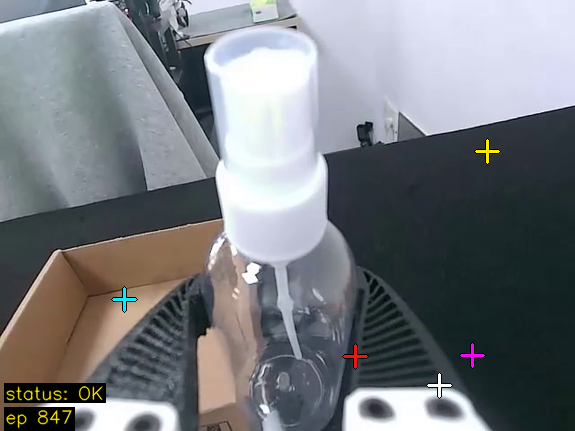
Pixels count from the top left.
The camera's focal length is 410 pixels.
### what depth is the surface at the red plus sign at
The camera is 0.093 metres from the surface at the red plus sign.

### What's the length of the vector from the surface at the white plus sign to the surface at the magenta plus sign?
Roughly 0.175 metres.

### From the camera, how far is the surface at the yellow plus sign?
It's roughly 0.383 metres from the lens.

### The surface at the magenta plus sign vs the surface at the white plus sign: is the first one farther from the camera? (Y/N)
Y

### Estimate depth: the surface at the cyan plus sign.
Its depth is about 0.323 metres.

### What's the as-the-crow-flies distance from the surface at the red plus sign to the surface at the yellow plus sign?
Estimated: 0.351 metres.

